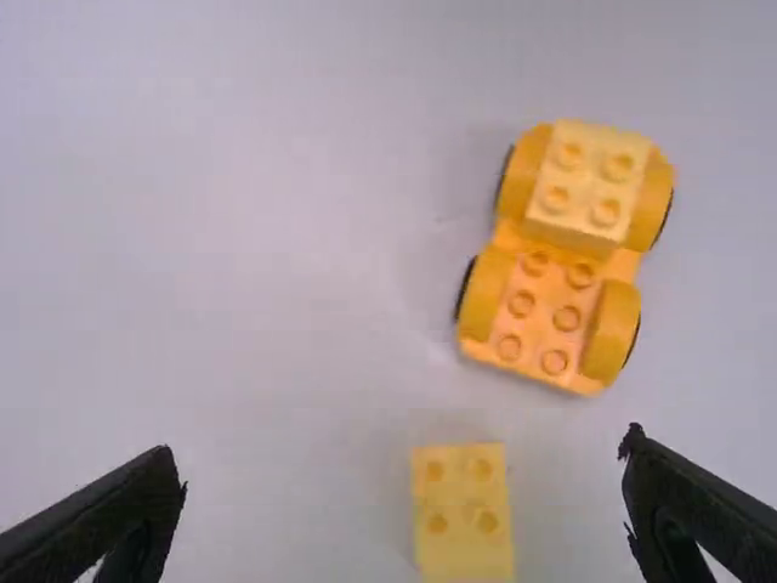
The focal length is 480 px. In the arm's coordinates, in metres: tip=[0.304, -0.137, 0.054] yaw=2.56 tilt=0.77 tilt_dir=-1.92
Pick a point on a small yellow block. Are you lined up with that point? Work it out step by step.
Small yellow block: pixel (463, 516)
Going straight down, the gripper lands at: (445, 455)
Error right in the image: about 0.005 m
Error up in the image: about -0.018 m
Image right, in the arm's axes = (cos(yaw), sin(yaw)) = (cos(2.56), sin(2.56)) = (-0.836, 0.549)
Image up, in the arm's axes = (-sin(yaw), cos(yaw)) = (-0.549, -0.836)
Move = error right * image right + error up * image up = 0.005 * (-0.836, 0.549) + (-0.018) * (-0.549, -0.836) = (0.006, 0.018) m
Goal = tip + move = (0.304, -0.137) + (0.006, 0.018) = (0.310, -0.119) m
Length of the move = sqrt(0.006^2 + 0.018^2) = 0.019 m
Lined up (within 0.02 m)? 0.019 < 0.02, so yes
